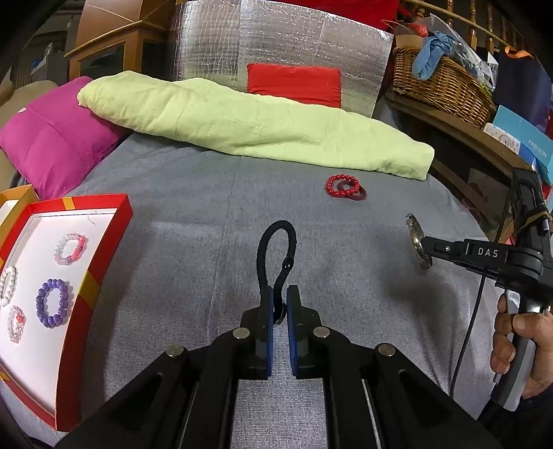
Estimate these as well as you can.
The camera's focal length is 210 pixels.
Q1. Not the pixel distance, the real one: how far is pixel 326,363 from the folded light-green blanket at 242,124 in mm? Digits only.
A1. 387

Q2. What is the depth value of the folded light-green blanket at 242,124 in mm? Digits only.
A2. 346

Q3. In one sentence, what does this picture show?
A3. It shows bracelets and other small items on and beside a grey fabric surface, with dark gripper jaws in front and a hand holding another gripping tool on the right.

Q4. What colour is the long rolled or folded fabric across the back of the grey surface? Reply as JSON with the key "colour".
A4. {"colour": "light green"}

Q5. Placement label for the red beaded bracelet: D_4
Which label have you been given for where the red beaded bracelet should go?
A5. The red beaded bracelet should go to D_4.

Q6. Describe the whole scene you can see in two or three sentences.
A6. A grey fabric surface is in view, with a light-green roll of fabric across the back and a shiny silver panel behind it. Bead bracelets sit in a red-rimmed white tray on the left, a red beaded bracelet lies near the back, and a black loop is by the dark gripper jaws in the middle. On the right, a hand holds a black gripping tool near a small metallic item, and a wicker basket stands behind.

Q7. What's the z-distance of the red jewelry box at 104,238 from the camera in mm? Digits only.
A7. 156

Q8. dist the red cushion at 293,85 to the red jewelry box at 104,238 in mm? Digits only.
A8. 859

